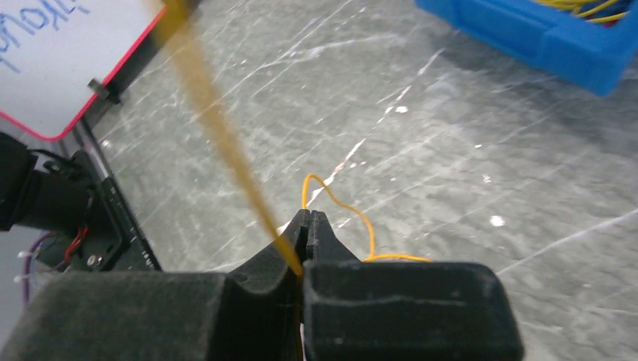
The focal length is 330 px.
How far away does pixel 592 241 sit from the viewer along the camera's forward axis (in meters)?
0.184

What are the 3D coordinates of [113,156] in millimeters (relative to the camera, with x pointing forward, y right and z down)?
(424, -277, -29)

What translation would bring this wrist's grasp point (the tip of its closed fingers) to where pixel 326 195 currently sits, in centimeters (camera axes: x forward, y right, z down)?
(11.9, 0.7, -0.5)

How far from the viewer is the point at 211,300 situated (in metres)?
0.032

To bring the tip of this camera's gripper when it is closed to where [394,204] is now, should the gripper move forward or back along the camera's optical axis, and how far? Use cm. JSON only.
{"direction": "forward", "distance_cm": 9.2}

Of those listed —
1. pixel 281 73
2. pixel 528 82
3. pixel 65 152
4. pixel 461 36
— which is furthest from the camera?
pixel 65 152

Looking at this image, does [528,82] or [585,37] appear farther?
[528,82]

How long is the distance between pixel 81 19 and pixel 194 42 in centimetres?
14.6

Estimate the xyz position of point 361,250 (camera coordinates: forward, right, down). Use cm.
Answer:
(24.0, 2.7, 5.3)

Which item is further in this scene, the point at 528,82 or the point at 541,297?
the point at 528,82

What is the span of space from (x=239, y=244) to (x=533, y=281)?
0.221 meters

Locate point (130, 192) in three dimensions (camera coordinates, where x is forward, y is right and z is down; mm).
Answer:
(382, -229, 16)

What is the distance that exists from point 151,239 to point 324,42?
10.66 inches

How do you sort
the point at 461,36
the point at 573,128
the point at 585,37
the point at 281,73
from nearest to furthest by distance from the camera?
the point at 585,37 → the point at 573,128 → the point at 461,36 → the point at 281,73

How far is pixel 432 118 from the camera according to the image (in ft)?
0.827

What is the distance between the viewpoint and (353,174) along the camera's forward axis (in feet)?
0.868

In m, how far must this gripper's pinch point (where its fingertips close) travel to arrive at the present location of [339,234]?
0.106

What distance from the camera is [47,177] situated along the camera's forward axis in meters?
0.345

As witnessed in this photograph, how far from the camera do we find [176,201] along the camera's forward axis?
34.2 cm

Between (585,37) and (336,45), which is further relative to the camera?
(336,45)

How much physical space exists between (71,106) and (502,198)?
1.757ft

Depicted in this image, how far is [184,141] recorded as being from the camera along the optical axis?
14.60 inches

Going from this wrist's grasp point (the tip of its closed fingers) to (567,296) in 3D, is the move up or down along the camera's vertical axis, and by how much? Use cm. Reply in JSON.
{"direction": "down", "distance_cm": 4.7}

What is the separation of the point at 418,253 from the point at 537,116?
0.404 ft

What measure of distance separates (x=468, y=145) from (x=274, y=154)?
0.547 feet

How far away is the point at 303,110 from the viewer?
31.1cm

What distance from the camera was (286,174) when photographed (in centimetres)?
29.3
